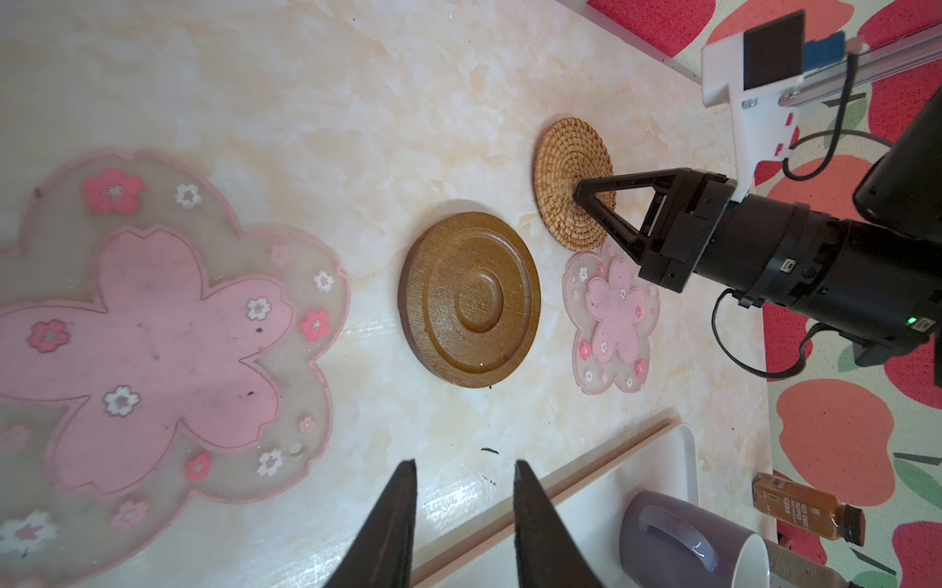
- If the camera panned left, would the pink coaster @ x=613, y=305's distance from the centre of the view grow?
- yes
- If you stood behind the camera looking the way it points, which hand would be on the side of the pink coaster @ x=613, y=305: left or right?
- right
